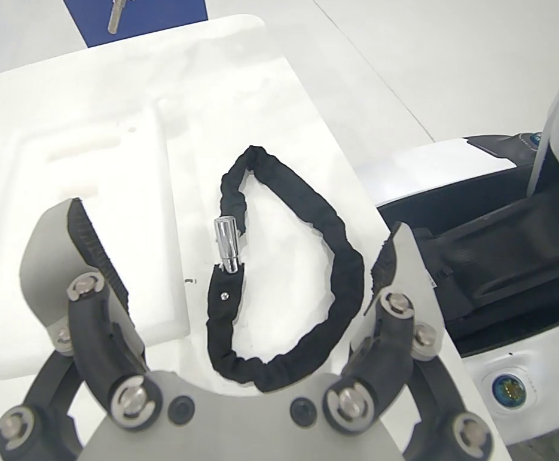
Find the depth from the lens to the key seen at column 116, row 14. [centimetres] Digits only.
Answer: 22.9
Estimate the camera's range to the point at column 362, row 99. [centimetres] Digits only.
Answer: 134.2
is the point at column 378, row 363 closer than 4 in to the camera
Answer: Yes
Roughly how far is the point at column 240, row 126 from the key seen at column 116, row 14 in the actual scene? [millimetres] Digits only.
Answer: 190
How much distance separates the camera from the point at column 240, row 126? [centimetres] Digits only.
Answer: 38.2
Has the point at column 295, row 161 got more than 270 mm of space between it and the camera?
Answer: Yes
